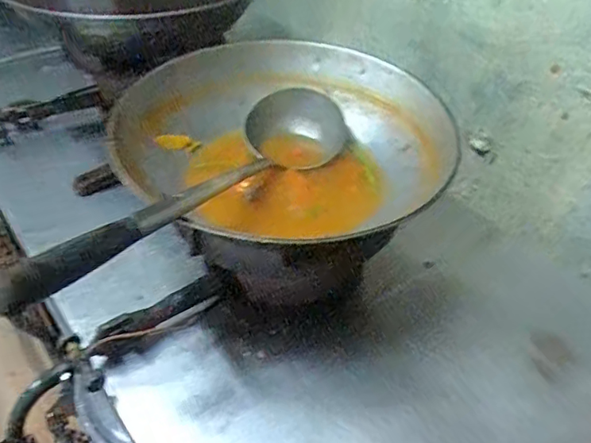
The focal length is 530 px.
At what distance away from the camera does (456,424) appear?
60.7 cm

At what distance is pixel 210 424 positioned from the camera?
598 mm

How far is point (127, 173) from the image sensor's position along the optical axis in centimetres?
89.6

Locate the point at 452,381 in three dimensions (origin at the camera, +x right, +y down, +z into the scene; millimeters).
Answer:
(190, 193, 642)

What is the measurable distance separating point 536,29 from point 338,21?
0.450 meters

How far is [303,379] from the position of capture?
64.7 cm

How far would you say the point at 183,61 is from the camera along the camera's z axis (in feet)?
2.474

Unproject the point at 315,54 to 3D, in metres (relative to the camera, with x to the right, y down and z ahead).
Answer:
(0.030, -0.249, 0.790)

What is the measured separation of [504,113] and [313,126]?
14.94 inches

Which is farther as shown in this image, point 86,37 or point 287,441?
point 86,37

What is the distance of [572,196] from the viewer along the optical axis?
88.9 cm

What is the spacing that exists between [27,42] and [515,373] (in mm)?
964

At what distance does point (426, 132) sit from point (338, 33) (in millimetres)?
575

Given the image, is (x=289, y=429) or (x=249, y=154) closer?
(x=289, y=429)

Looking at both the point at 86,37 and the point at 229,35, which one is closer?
the point at 86,37

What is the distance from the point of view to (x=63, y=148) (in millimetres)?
1032

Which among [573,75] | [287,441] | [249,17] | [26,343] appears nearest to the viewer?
[287,441]

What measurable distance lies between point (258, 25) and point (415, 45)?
13.29 inches

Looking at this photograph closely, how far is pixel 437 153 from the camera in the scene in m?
0.678

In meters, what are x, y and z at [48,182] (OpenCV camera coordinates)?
(-0.523, -0.082, 1.127)

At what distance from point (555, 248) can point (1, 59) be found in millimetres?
1121

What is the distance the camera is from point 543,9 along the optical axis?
2.669 feet

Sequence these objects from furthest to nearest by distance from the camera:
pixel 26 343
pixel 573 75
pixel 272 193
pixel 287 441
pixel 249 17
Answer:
pixel 26 343
pixel 249 17
pixel 573 75
pixel 272 193
pixel 287 441
